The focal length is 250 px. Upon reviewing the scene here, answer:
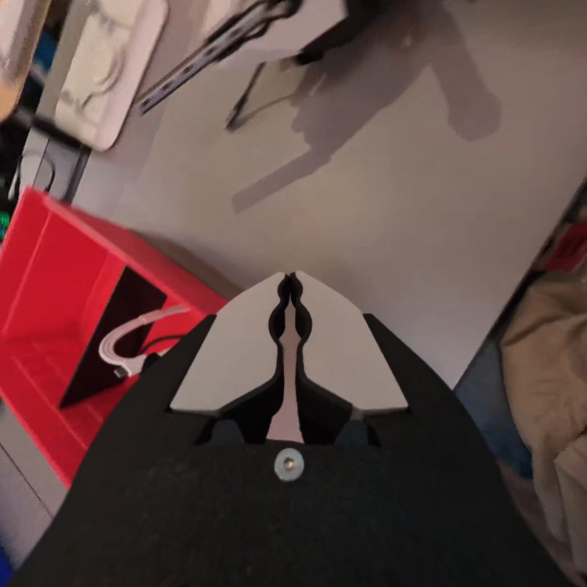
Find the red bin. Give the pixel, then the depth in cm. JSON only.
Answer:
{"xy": [63, 286], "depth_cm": 33.5}

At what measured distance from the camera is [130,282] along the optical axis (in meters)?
0.262

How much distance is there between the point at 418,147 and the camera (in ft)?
0.768

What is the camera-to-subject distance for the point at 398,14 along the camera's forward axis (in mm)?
244

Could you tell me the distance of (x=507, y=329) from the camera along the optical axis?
0.827 ft

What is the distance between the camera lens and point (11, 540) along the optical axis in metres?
0.432

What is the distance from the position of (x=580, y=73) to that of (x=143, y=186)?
1.532 ft

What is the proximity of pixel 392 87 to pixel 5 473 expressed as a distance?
0.833 m

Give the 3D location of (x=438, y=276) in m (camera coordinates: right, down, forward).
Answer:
(0.132, -0.016, 0.225)

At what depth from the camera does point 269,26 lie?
6.87 inches

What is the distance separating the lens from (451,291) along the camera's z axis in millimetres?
221

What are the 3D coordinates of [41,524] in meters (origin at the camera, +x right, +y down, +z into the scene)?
(-0.413, 0.379, 0.403)

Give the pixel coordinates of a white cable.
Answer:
(109, 347)

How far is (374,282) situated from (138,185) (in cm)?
35.1

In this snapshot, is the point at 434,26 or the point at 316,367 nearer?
the point at 316,367

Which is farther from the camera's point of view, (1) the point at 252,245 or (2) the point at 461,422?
(1) the point at 252,245

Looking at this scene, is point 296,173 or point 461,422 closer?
point 461,422

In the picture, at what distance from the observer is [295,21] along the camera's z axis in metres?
0.177

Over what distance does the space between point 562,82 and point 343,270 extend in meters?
0.230
